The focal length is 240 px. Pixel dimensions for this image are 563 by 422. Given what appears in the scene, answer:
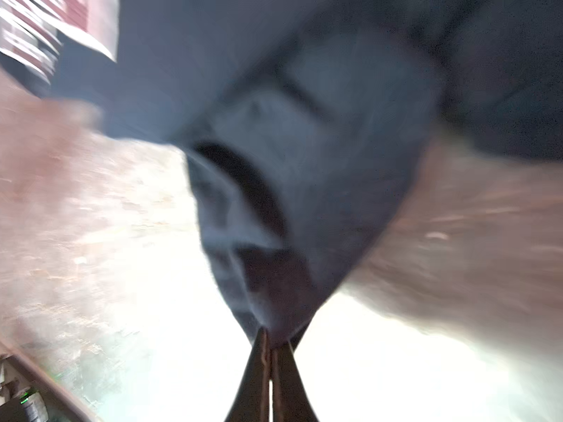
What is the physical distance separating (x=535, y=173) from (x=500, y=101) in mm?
30

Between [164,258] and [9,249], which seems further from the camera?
[9,249]

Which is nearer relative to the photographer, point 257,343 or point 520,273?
point 257,343

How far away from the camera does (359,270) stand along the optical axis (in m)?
0.13

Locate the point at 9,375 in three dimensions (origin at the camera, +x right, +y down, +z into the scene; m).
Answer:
(-0.381, 0.216, 0.313)

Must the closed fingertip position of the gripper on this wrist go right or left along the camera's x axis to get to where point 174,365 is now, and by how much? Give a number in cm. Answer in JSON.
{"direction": "left", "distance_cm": 8.2}

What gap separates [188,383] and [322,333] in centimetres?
12.6

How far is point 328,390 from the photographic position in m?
0.14

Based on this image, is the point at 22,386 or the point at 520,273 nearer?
the point at 520,273

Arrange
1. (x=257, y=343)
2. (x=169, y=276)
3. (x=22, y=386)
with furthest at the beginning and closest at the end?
(x=22, y=386) > (x=169, y=276) > (x=257, y=343)

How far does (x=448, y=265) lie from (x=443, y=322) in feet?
0.08

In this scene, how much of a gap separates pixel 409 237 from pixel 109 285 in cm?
25.6

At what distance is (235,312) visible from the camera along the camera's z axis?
163mm

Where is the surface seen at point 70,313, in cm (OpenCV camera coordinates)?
(-23.8, 10.8, 25.5)

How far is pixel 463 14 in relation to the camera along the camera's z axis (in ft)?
0.30

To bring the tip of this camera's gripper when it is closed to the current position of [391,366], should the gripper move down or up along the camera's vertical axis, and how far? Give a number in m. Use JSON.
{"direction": "down", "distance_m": 0.027}

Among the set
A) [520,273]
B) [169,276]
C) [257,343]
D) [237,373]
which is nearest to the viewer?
[257,343]

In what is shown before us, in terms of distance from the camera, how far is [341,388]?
139 millimetres

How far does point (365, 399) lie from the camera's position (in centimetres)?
13.4

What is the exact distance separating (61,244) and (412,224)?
1.112 ft

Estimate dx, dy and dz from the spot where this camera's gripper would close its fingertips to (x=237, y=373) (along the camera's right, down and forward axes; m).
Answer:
(-0.025, 0.059, 0.073)

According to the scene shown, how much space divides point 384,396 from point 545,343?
0.07 meters

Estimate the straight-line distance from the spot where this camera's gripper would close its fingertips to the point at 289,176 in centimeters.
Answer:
7.3

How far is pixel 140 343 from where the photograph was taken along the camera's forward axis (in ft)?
0.69

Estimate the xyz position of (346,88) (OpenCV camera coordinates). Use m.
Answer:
(0.028, -0.052, 0.107)

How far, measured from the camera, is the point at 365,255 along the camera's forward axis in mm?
128

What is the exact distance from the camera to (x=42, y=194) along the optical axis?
0.857ft
